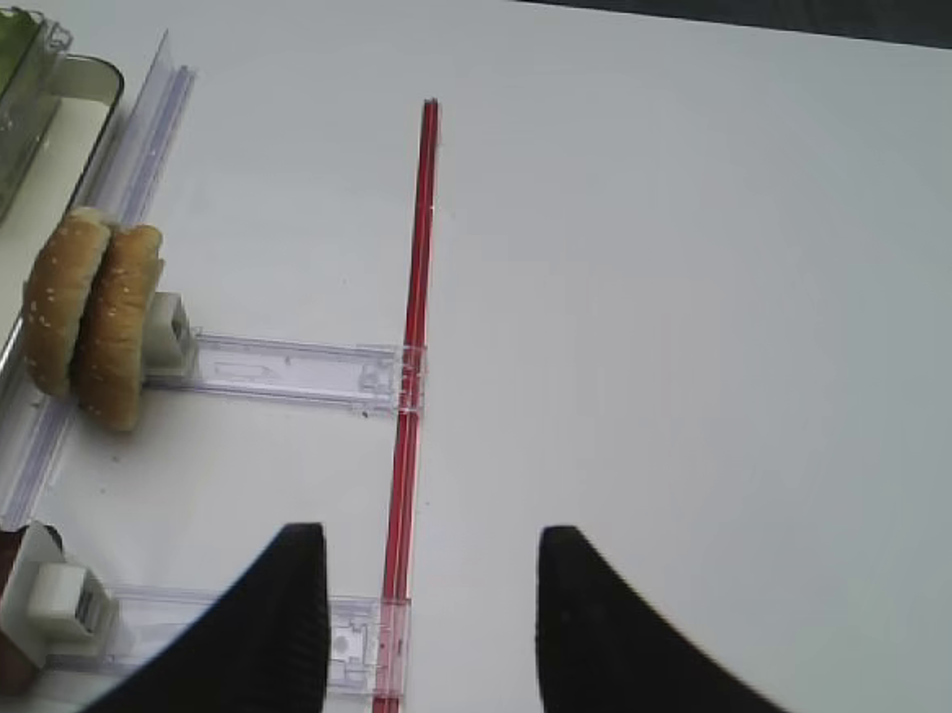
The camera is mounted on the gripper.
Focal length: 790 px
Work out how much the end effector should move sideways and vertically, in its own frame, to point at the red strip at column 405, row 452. 1.1 centimetres to the left, 10.4 centimetres down.
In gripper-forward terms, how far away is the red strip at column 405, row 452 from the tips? 22.3 centimetres.
